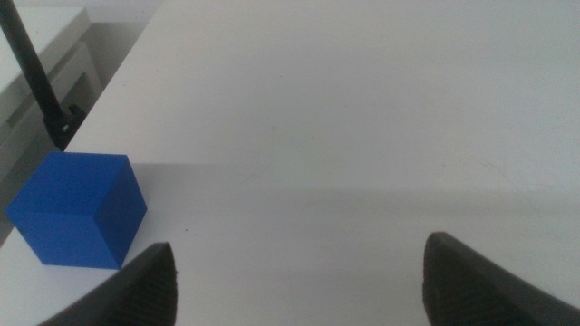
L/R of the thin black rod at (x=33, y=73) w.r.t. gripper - Left
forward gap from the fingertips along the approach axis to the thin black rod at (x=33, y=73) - 302 millimetres
